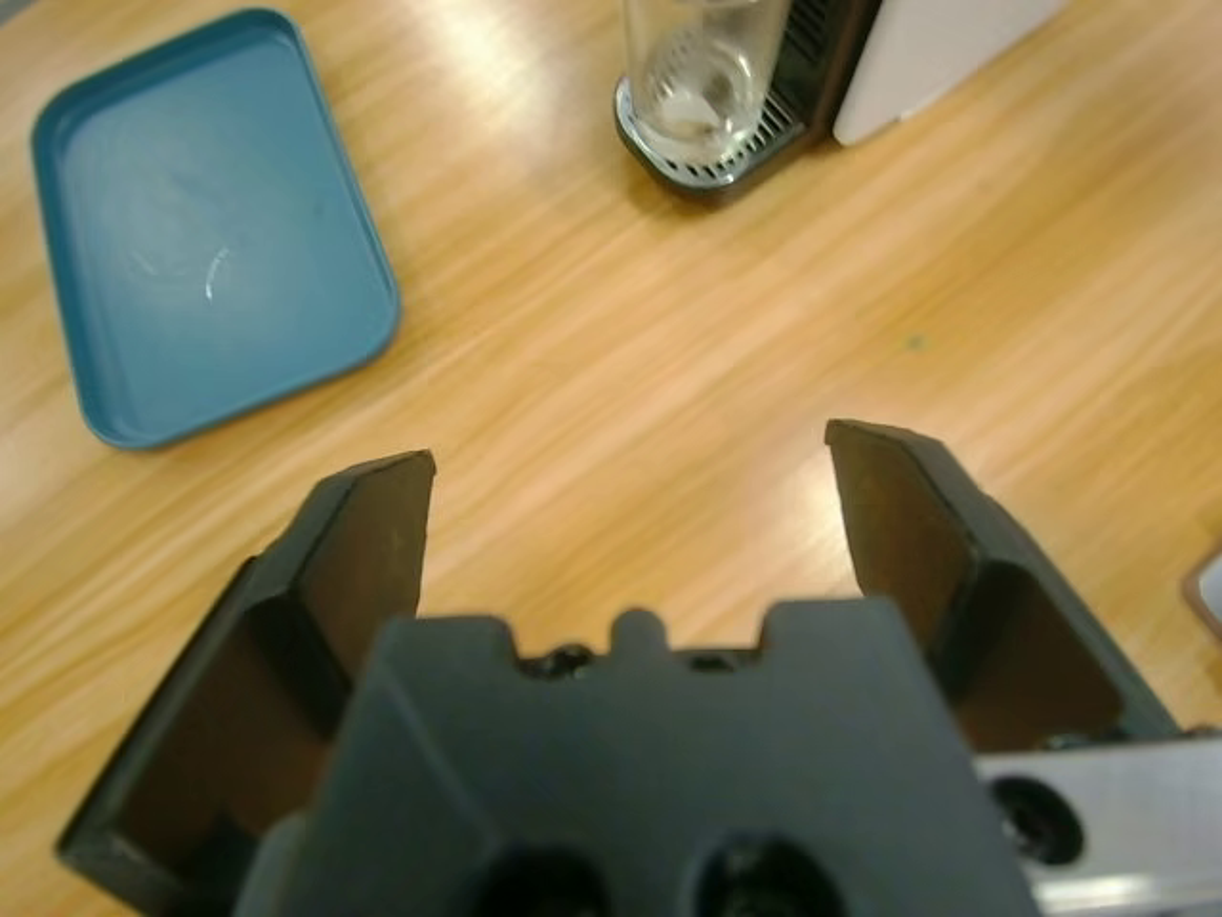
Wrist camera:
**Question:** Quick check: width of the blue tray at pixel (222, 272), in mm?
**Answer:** Approximately 168 millimetres.

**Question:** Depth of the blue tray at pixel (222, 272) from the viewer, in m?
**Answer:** I'd say 0.302 metres.

